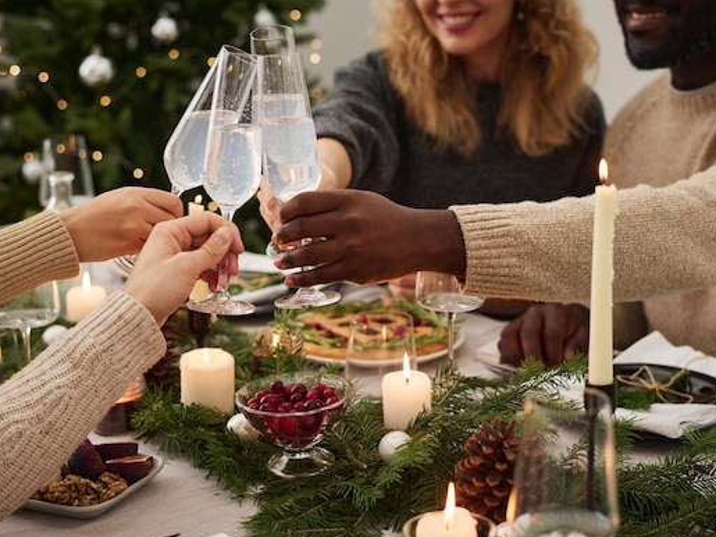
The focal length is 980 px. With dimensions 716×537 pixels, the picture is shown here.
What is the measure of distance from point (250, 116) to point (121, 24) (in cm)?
247

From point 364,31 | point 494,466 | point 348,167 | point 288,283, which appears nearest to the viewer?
point 494,466

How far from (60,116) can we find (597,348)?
10.4 ft

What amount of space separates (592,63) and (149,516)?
6.18ft

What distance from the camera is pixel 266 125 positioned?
1347 millimetres

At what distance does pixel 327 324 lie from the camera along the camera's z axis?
1900mm

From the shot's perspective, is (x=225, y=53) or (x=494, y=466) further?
(x=225, y=53)

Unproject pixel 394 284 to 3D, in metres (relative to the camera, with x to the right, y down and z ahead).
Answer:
(0.08, 0.03, 2.11)

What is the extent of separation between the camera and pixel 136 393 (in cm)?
151

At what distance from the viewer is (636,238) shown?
59.5 inches

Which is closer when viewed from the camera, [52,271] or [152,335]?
[152,335]

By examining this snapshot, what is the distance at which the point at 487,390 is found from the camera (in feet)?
4.88

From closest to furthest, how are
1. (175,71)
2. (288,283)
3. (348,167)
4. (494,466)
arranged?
(494,466) < (288,283) < (348,167) < (175,71)

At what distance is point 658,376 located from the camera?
162cm

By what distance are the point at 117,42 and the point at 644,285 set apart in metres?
2.66

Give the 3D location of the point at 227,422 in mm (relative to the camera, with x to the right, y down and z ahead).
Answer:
(-190, 224, 1439)

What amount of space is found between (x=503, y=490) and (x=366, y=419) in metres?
0.31

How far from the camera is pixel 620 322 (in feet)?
7.71

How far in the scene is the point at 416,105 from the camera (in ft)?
8.65

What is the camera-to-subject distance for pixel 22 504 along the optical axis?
44.9 inches

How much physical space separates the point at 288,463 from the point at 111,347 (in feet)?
0.95

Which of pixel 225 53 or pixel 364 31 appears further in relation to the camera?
pixel 364 31

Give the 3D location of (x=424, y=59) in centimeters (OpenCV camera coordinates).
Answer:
(18, -55, 260)
